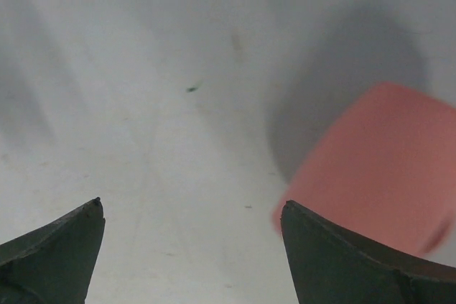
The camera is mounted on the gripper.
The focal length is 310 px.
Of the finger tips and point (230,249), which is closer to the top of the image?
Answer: The finger tips are nearer the top of the image than point (230,249).
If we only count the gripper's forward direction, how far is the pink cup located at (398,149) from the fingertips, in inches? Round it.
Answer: The fingertips would come level with the pink cup located at (398,149) after a forward move of 2 in.
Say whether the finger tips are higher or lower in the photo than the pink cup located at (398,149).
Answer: The finger tips are lower in the photo.
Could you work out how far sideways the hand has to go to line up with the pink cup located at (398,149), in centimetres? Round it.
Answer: Seen from the wrist camera, the pink cup located at (398,149) is offset from the fingertips by 13 cm to the right.
